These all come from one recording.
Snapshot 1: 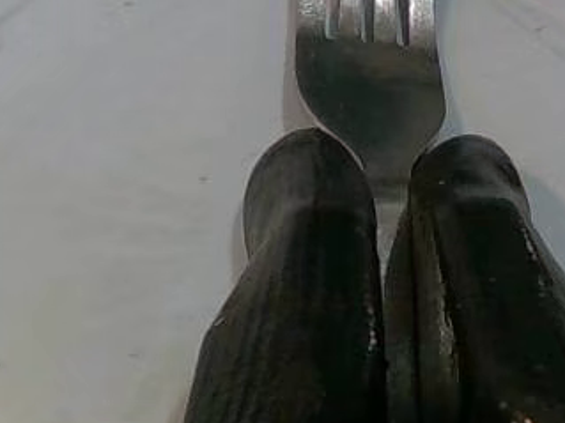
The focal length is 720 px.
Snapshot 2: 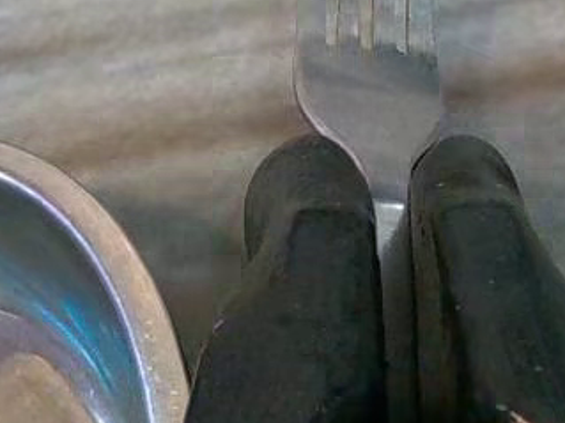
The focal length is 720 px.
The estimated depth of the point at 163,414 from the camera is 8.0 cm.
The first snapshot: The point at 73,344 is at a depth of 10.3 cm.
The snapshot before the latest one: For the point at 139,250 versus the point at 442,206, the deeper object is the point at 139,250.
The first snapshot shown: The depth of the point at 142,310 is 10.4 cm.
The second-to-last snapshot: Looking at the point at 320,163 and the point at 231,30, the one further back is the point at 231,30.
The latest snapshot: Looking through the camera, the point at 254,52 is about 13.8 cm away.
